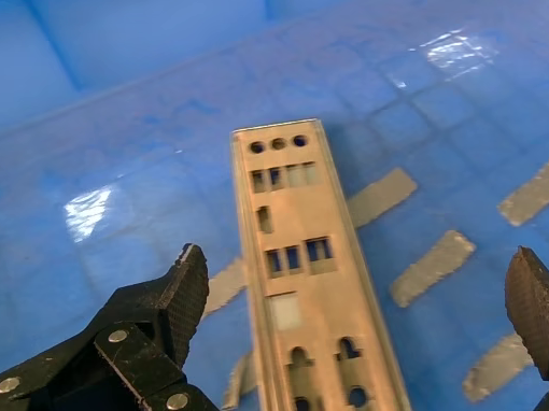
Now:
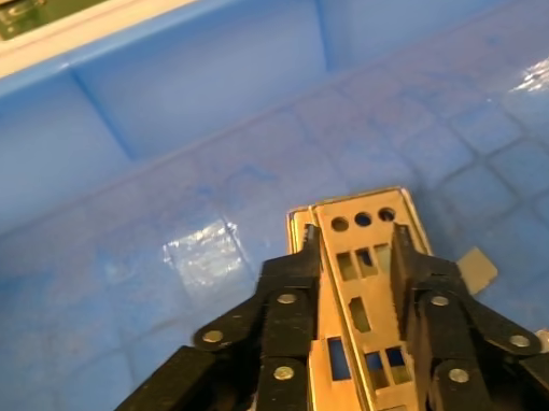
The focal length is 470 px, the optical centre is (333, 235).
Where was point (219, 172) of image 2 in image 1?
[165, 104]
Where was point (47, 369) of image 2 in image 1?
out of view
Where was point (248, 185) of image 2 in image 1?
[194, 116]
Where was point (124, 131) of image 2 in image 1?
[71, 59]
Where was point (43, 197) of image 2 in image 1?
out of view
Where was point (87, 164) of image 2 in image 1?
[32, 90]
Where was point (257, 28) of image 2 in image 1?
out of view
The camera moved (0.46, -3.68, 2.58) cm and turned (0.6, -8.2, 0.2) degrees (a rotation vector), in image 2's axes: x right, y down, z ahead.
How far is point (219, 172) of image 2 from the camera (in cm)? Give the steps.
Same point in image 1: (165, 104)
Lens distortion: small
Without the rotation = (165, 104) rotated by (-0.6, 8.2, -0.2) degrees = (238, 115)
Disparity in y = 115 - 172 = -57 px
Pixels from centre = 115 - 235 = -120 px
Depth = (focal length × move down - pixels from centre × move ahead) / disparity = (470 × (-3.68) - (-120) × 2.58) / (-57) = (-1729.6 - (-309.6)) / (-57) = -1420 / (-57) = 24.9 cm
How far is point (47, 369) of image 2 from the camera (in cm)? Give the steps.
Same point in image 1: out of view, so can't triangulate
Estimated depth ≈ 19.6 cm
